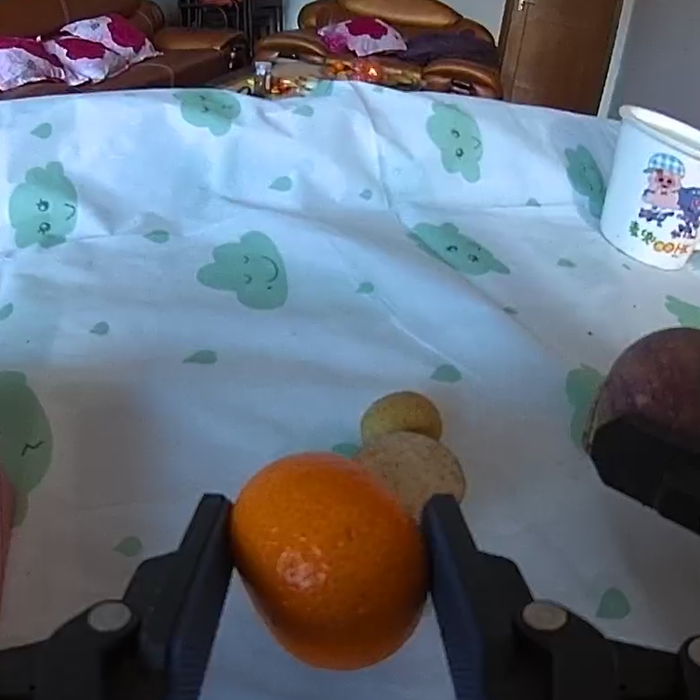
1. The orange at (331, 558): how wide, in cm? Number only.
3.4
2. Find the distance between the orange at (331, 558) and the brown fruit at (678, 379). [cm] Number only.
9.0
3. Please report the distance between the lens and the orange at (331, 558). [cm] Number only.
9.6
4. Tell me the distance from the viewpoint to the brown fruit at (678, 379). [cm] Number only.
11.5
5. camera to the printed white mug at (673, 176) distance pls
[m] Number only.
0.301
